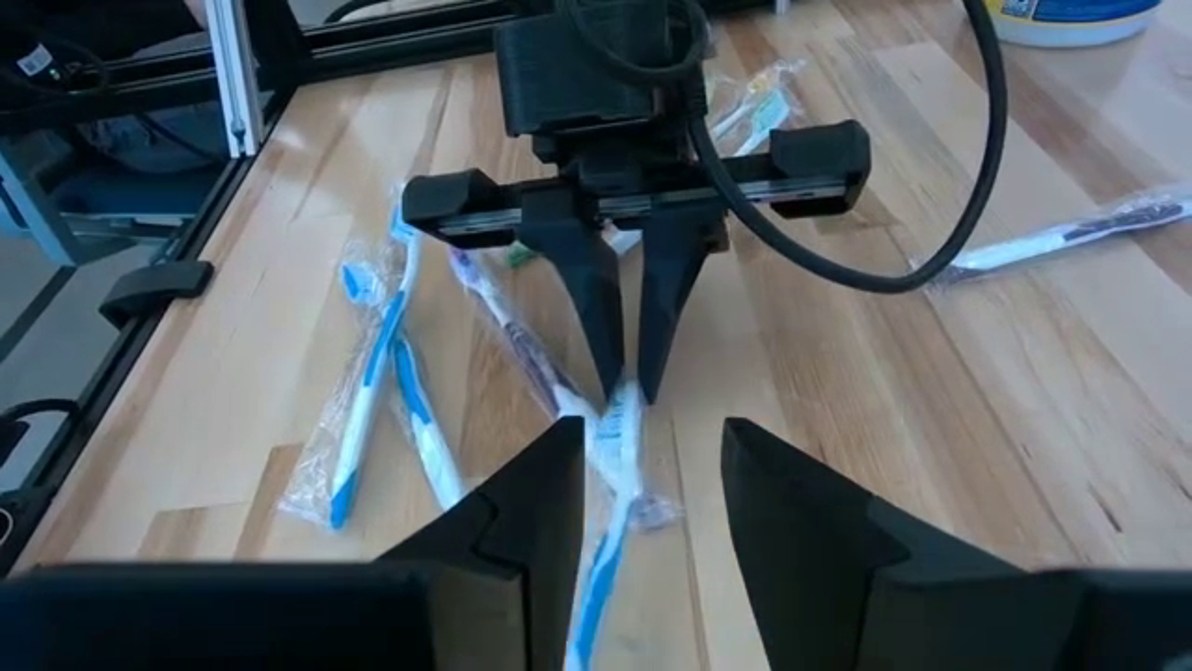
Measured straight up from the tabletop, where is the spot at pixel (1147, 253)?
Its height is 0 mm.
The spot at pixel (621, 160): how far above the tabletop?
It's 84 mm up.
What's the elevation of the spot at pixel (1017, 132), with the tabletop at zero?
It's 0 mm up.
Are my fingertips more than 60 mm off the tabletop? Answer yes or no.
Yes.
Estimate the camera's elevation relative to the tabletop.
It's 211 mm up.
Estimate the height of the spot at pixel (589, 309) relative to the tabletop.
It's 39 mm up.
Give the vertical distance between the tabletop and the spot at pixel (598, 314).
Its height is 38 mm.
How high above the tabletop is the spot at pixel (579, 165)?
Its height is 83 mm.
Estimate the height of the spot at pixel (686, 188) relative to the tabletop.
It's 72 mm up.
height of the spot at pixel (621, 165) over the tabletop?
Its height is 83 mm.
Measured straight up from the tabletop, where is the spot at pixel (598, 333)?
Its height is 33 mm.
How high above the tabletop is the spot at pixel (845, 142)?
Its height is 90 mm.
